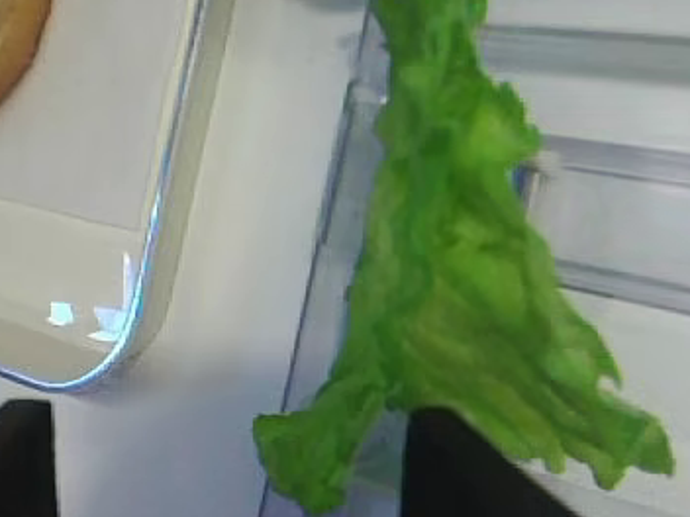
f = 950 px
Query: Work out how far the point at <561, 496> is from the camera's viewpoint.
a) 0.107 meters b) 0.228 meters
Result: b)
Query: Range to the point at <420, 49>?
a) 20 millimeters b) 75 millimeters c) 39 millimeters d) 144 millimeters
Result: d)
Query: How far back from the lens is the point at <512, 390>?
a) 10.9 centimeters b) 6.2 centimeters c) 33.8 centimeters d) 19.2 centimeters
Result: d)
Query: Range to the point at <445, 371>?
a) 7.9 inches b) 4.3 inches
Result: a)
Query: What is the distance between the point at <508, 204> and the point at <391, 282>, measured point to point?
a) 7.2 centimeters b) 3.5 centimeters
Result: b)
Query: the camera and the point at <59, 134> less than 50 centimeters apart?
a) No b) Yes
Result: b)
